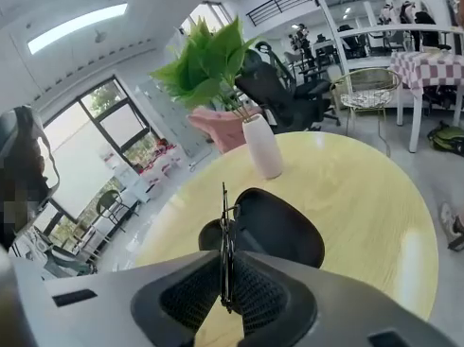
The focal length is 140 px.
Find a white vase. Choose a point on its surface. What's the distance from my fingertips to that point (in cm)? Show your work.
Where the fingertips would meet: at (218, 248), depth ≈ 10.7 cm
White vase: at (258, 135), depth ≈ 24.4 cm
Ahead = object depth − fingertip depth = 24.4 − 10.7 = 13.7 cm
Right of the fingertips ≈ 6.3 cm
Down from the fingertips ≈ -13.3 cm
Total distance = √(ahead² + right² + down²) = √(13.7² + 6.3² + (-13.3)²) = 20.1 cm
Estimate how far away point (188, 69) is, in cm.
15.5
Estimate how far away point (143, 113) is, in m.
2.77
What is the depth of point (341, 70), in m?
1.38
